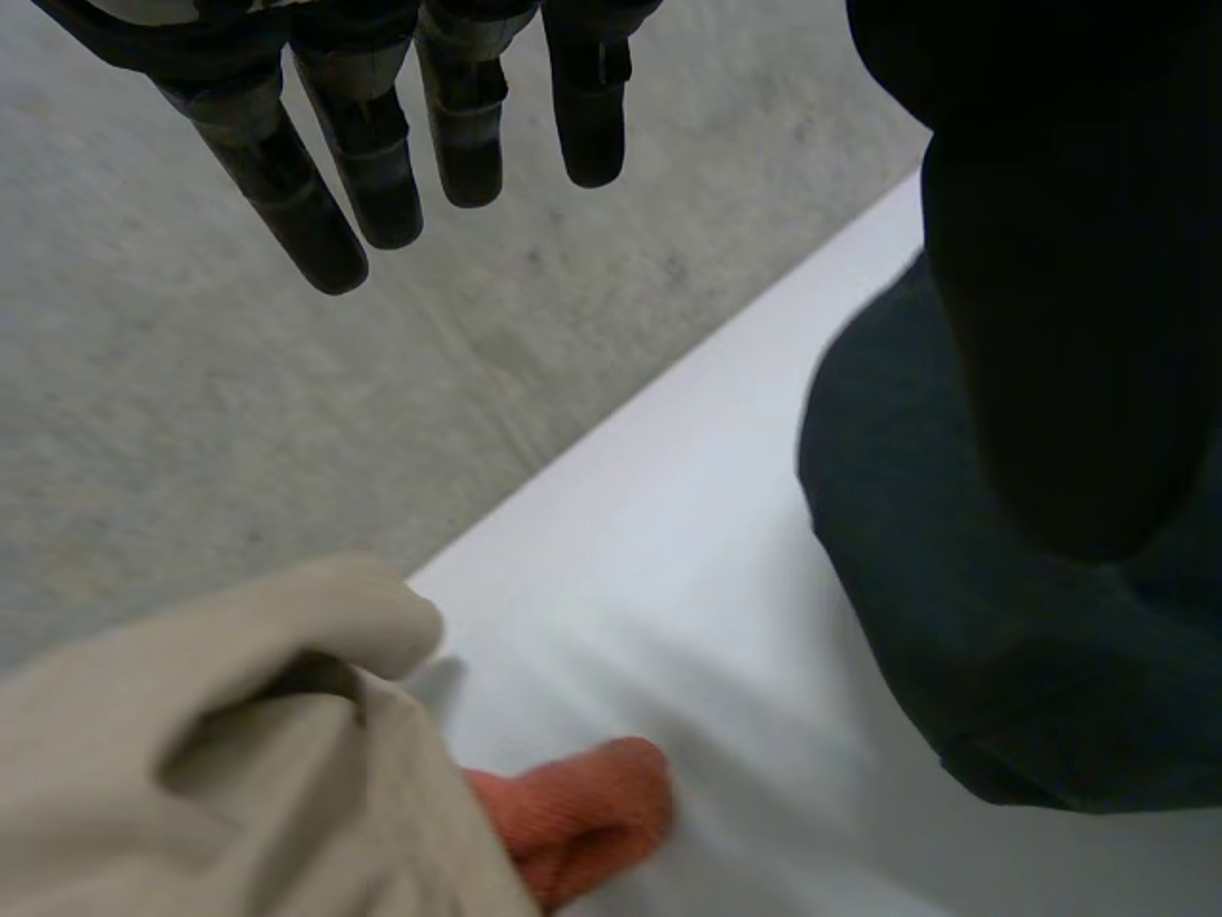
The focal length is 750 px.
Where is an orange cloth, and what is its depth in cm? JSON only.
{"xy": [583, 812], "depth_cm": 23.8}
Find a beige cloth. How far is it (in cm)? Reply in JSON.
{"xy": [212, 767], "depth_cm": 21.0}
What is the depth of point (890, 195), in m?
0.787
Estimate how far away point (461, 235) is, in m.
0.601
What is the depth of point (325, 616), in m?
0.279
